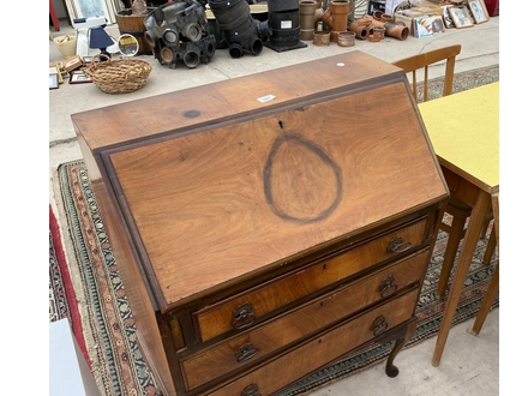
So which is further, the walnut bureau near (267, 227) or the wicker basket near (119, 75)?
the wicker basket
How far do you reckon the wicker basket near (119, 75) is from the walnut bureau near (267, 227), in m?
I get 2.25 m.
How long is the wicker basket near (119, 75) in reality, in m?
0.37 m, roughly.
